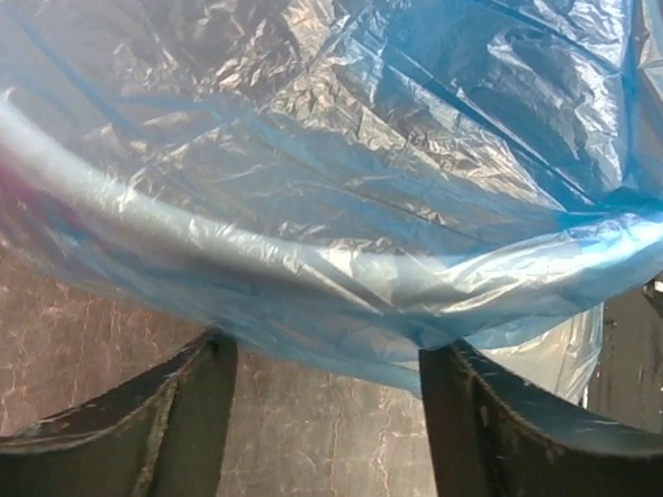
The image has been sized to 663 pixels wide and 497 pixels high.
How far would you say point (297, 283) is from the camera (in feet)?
0.302

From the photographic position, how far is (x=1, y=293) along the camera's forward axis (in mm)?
357

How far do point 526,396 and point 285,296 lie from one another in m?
0.047

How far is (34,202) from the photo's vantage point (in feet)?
0.324

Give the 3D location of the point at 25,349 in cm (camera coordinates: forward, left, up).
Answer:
(34.5, 20.9, -6.9)

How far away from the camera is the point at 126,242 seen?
3.80 inches

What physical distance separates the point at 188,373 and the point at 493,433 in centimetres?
5.9

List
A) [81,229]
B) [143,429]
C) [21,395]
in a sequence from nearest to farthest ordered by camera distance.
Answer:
[143,429] < [81,229] < [21,395]

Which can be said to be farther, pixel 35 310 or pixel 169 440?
pixel 35 310

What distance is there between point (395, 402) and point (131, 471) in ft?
0.956

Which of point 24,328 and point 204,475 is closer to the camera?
point 204,475

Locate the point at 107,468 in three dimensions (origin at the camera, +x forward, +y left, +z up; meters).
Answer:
(0.064, 0.028, -0.028)

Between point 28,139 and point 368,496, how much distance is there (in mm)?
302

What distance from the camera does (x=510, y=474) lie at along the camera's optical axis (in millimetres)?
73

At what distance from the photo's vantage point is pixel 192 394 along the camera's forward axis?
3.99 inches

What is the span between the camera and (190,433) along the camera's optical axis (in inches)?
3.88

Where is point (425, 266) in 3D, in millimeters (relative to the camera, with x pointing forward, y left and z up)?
(91, -17, -3)

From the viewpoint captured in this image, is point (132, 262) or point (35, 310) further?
point (35, 310)

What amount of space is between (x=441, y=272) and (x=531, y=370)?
0.288 metres

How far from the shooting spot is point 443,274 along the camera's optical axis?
9.0 cm

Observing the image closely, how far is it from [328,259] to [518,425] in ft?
0.133

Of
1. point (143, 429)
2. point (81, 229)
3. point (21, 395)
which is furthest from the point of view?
point (21, 395)

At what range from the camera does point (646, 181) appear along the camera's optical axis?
0.102 m
